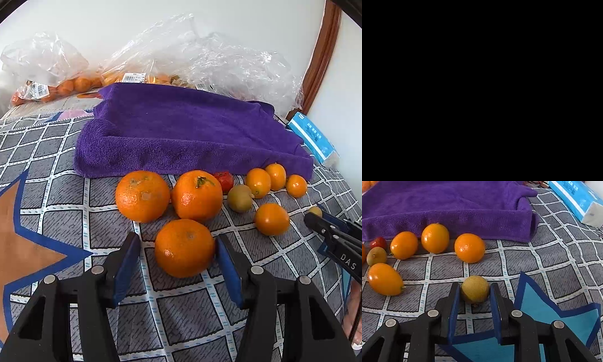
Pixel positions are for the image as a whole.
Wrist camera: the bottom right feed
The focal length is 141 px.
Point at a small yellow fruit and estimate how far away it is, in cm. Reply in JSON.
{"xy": [475, 289], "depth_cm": 10.9}
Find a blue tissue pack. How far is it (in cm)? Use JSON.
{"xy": [578, 196], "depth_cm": 20.5}
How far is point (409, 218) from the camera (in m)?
0.158
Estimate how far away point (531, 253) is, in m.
0.163
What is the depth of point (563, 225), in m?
0.196
